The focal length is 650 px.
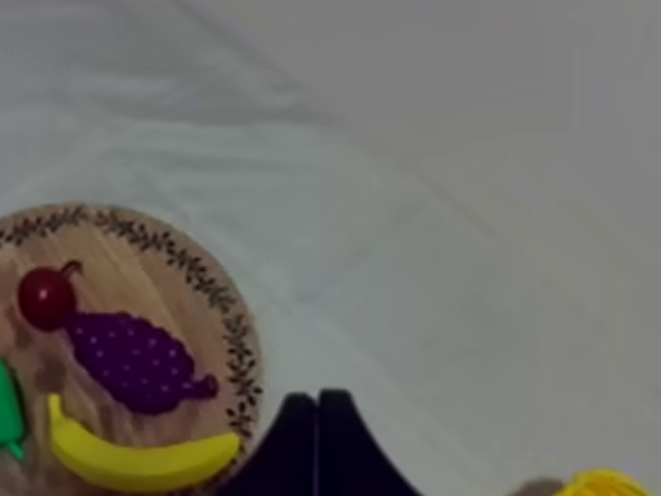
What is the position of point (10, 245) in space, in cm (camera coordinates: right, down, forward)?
(-27.0, -0.3, 49.5)

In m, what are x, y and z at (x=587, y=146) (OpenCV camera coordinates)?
(0.218, -0.087, 0.512)

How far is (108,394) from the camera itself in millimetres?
454

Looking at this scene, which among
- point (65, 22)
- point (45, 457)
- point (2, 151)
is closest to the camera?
point (45, 457)

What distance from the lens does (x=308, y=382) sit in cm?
49.9

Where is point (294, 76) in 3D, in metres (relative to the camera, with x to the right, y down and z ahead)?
(-0.037, -0.179, 0.657)

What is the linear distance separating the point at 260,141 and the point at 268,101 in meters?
0.053

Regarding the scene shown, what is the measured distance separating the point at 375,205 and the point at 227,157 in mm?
146

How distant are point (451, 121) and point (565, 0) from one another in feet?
0.534

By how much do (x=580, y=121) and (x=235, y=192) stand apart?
1.013 ft

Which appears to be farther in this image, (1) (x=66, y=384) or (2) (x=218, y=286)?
(2) (x=218, y=286)

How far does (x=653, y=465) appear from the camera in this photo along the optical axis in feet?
1.709

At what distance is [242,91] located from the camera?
2.090 feet

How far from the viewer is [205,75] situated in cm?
63.8

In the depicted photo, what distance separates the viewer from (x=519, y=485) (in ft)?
1.606

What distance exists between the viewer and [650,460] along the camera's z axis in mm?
523

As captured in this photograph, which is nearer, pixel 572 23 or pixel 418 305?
pixel 572 23

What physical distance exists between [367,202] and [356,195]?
12 millimetres

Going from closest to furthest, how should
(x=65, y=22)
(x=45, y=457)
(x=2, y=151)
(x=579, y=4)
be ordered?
(x=45, y=457)
(x=579, y=4)
(x=2, y=151)
(x=65, y=22)

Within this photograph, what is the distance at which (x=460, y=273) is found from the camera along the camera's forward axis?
58.2cm

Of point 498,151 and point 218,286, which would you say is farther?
point 498,151

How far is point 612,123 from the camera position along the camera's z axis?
0.489 meters

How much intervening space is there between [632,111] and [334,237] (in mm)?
279
